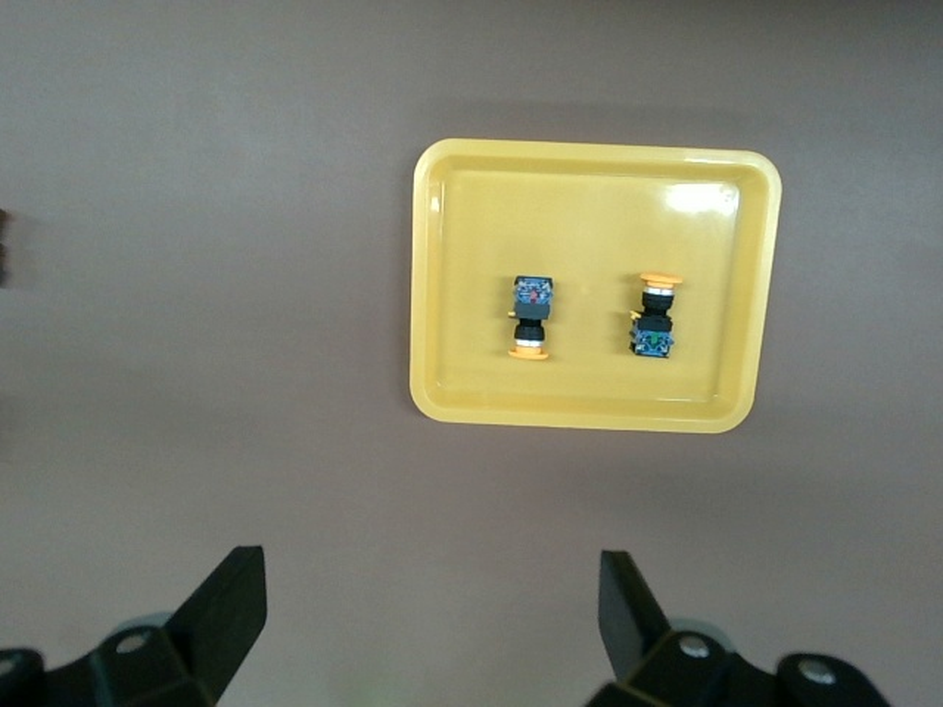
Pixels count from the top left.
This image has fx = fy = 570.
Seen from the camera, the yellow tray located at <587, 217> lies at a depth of 54.7 centimeters.
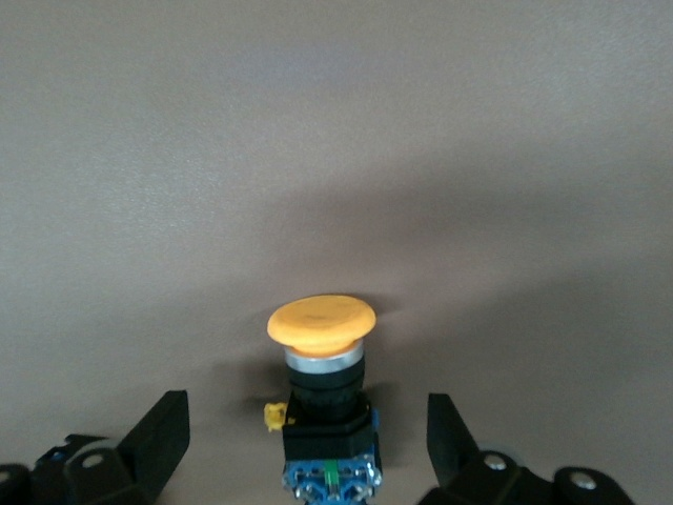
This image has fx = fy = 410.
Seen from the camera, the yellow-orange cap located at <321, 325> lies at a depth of 14.1 centimeters.
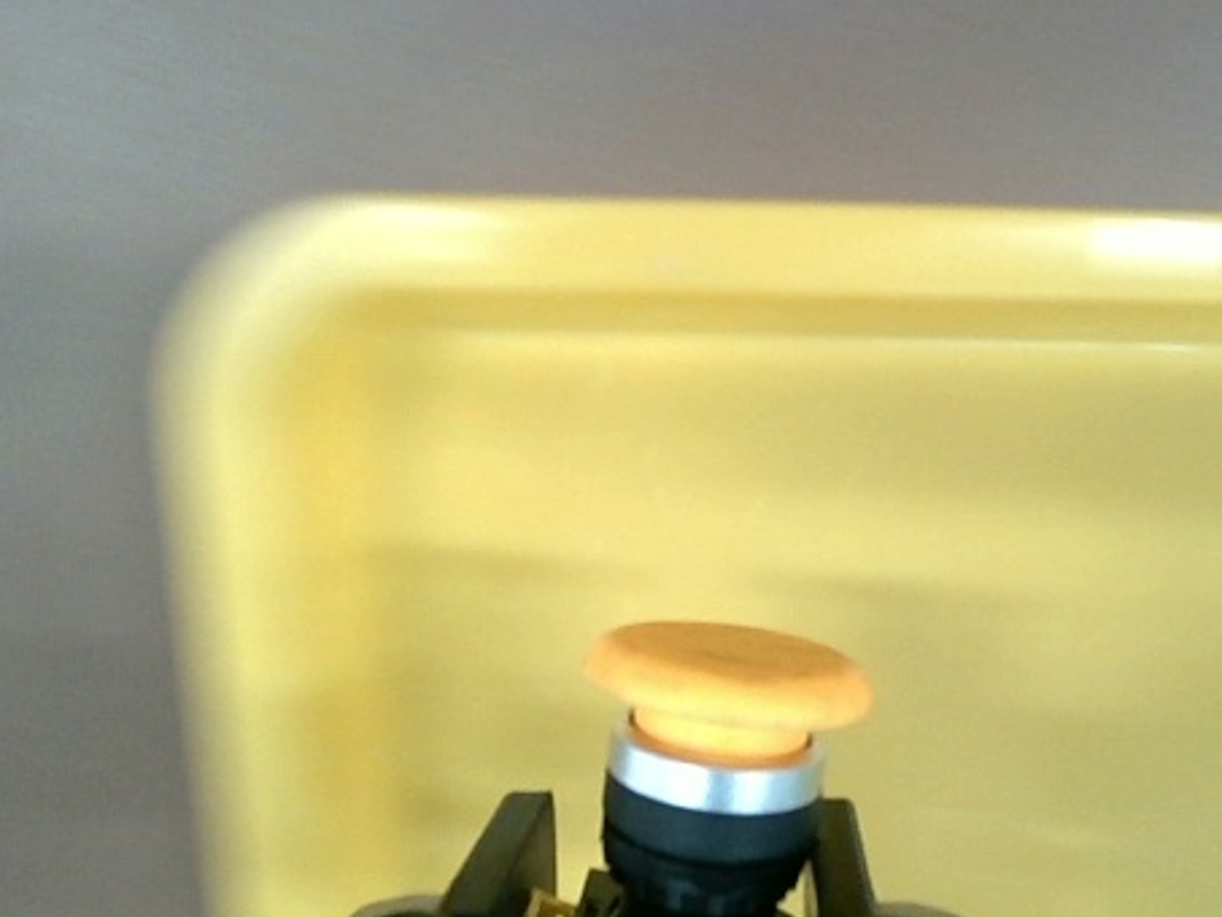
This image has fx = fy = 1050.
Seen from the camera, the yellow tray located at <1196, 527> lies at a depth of 21.6 centimeters.
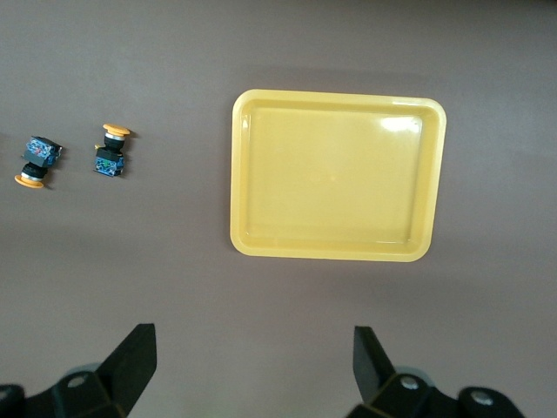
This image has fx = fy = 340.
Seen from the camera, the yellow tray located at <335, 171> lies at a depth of 56.3 centimeters.
